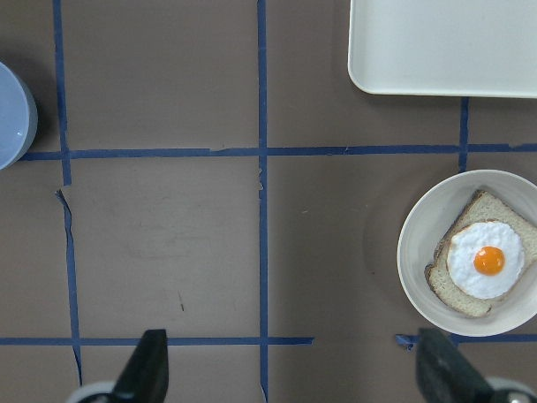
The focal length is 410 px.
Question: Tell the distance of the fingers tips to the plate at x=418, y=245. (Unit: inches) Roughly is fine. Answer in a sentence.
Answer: The separation between the fingertips and the plate at x=418, y=245 measures 15 inches.

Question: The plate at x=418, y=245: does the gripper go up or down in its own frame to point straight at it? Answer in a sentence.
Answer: In gripper coordinates, the vertical direction toward the plate at x=418, y=245 is down.

